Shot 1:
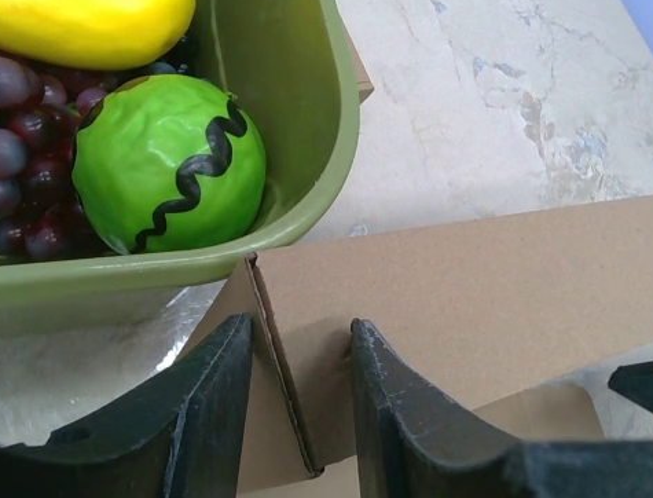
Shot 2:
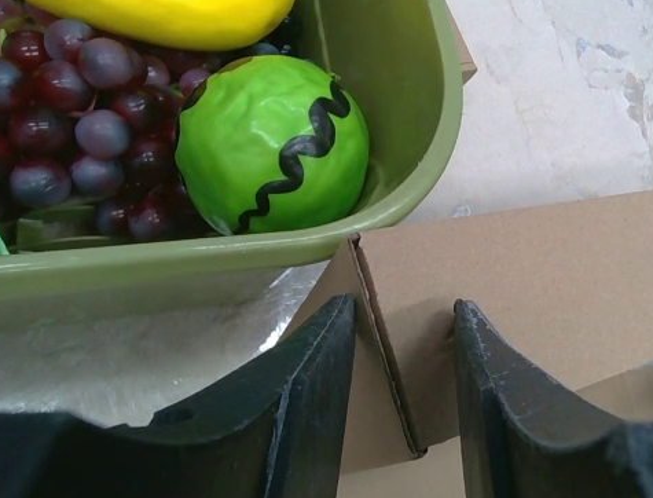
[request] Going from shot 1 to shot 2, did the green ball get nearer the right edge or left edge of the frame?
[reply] right edge
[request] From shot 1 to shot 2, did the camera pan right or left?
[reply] left
